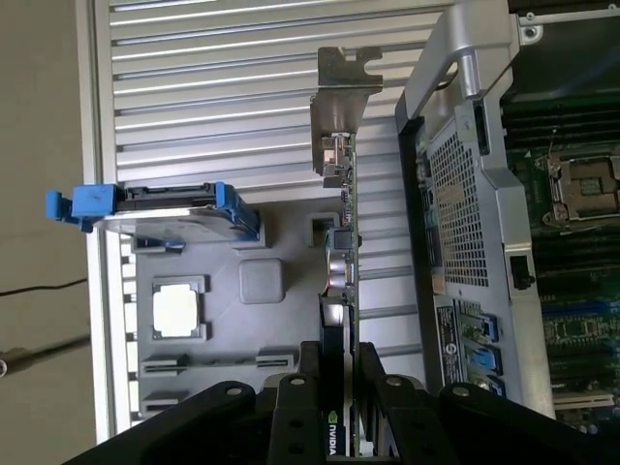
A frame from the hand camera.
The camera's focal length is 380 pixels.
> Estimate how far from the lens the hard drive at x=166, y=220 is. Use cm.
Roughly 26.0 cm.
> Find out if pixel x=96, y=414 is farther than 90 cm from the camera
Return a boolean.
False
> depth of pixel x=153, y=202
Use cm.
Roughly 24.5 cm.
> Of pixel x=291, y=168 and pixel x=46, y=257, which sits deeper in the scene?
Pixel x=46, y=257.
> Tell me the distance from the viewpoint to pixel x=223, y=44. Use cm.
Roughly 41.3 cm.
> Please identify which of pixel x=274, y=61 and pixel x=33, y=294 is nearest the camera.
Pixel x=274, y=61.
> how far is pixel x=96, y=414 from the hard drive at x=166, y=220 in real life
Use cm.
Roughly 26.0 cm.
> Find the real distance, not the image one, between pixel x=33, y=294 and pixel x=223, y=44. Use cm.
Roughly 123.4 cm.
